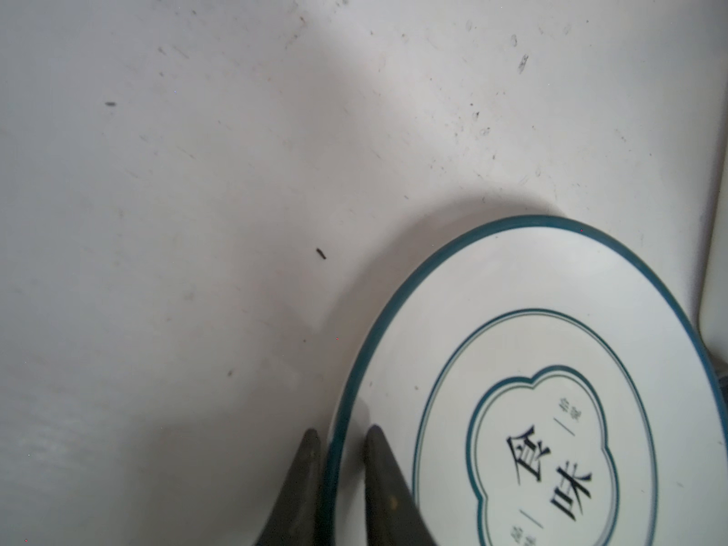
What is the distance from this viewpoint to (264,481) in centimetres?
9.0

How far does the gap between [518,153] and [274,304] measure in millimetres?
127

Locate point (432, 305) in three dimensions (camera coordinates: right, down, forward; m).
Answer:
(0.024, 0.011, 0.113)

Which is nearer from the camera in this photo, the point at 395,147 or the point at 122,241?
the point at 122,241

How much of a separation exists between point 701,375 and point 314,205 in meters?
0.210

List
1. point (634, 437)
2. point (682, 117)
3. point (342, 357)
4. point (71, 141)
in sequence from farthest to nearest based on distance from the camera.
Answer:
point (682, 117)
point (634, 437)
point (342, 357)
point (71, 141)

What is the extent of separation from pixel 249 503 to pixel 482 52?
7.22 inches

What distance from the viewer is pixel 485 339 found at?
0.405 feet

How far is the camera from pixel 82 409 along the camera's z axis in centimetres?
7.0

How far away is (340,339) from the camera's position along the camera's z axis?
0.336ft

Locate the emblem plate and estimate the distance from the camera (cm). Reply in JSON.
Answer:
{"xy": [543, 331], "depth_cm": 13.6}

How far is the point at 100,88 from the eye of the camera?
2.88 inches

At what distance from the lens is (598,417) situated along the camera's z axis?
146 millimetres

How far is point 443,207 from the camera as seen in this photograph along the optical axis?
0.124 metres

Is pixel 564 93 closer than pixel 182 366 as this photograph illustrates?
No

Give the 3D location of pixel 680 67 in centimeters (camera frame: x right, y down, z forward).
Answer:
(21.8, -13.3, 22.7)

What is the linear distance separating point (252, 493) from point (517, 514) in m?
0.102

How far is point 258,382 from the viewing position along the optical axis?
9.0 centimetres
